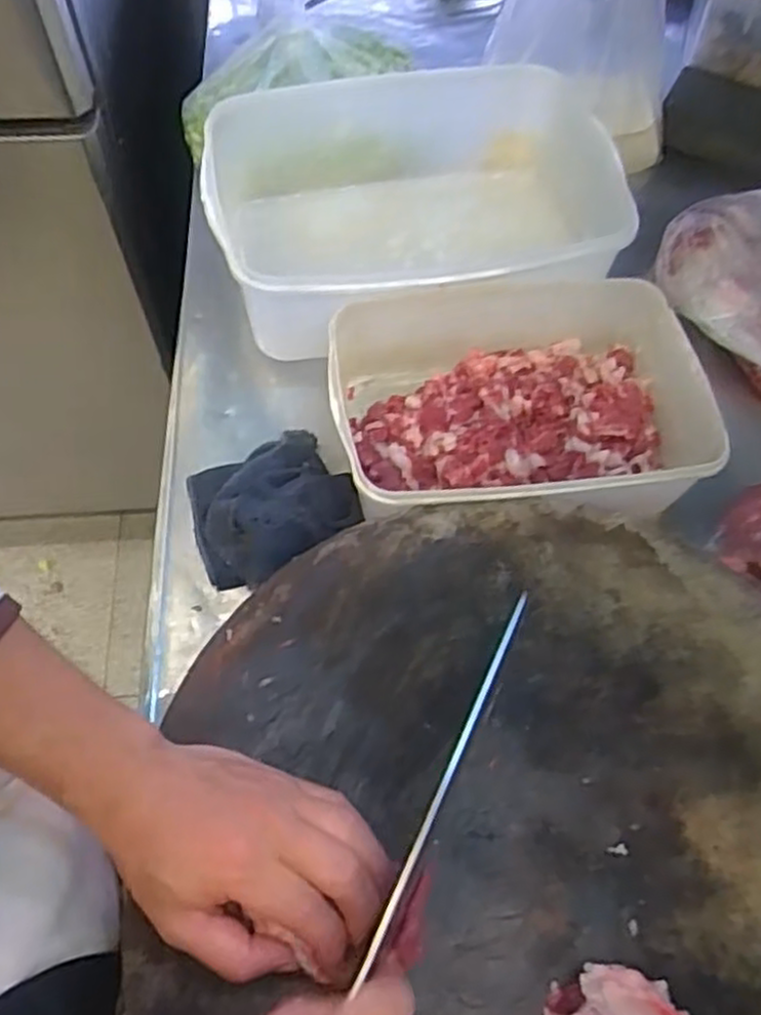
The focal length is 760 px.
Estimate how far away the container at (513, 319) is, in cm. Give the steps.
Endpoints: (331, 416), (715, 396)
Actual size ≈ 28.7 cm
Apparent size = sqrt((715 - 331)^2 + (416 - 396)^2) = 385 px
Depth = focal length * actual size / apparent size = 760 * 28.7 / 385 = 56.7 cm
